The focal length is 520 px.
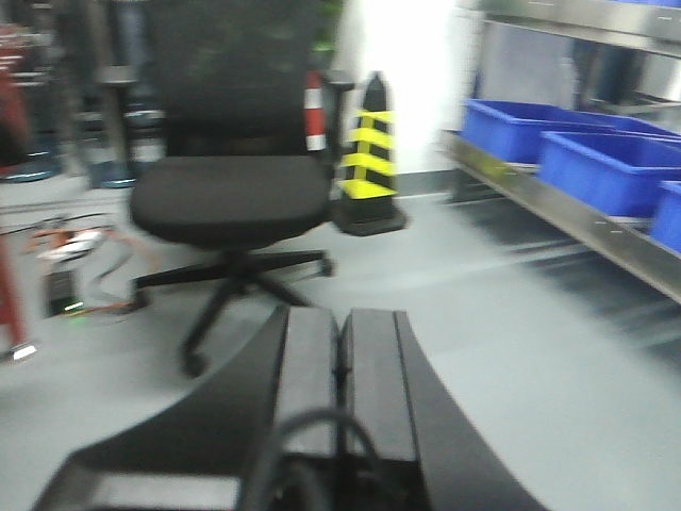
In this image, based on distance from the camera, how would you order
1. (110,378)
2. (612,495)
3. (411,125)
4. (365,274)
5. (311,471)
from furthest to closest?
(411,125) > (365,274) > (110,378) > (612,495) > (311,471)

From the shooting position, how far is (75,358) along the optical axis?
4.923 ft

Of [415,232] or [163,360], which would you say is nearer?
[163,360]

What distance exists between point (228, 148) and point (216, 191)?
1.235 ft

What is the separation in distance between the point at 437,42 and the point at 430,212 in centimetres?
74.0

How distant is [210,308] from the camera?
1446 mm

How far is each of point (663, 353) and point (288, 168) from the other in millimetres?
1179

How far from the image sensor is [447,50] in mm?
2329

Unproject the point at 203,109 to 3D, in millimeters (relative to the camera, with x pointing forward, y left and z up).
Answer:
(1635, 384, 376)

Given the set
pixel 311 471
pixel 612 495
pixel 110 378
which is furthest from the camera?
pixel 110 378

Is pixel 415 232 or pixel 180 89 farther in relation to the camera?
pixel 415 232

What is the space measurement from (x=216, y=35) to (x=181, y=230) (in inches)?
25.99

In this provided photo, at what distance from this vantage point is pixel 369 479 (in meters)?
0.065

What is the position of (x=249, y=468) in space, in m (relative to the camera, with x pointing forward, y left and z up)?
(0.065, 0.010, -0.029)

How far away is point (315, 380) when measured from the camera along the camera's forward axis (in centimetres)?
8.8

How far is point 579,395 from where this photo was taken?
4.387 ft

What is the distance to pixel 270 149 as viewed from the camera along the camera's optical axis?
5.662 ft

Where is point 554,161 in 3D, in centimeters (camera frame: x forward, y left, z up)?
(175.9, -75.2, 23.0)

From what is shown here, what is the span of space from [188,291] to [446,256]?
3.087 ft

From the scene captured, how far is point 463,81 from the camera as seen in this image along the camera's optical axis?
7.853 ft

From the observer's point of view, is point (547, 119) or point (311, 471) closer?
point (311, 471)

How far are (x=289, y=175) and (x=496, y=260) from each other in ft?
3.072

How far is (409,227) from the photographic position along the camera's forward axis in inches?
87.73
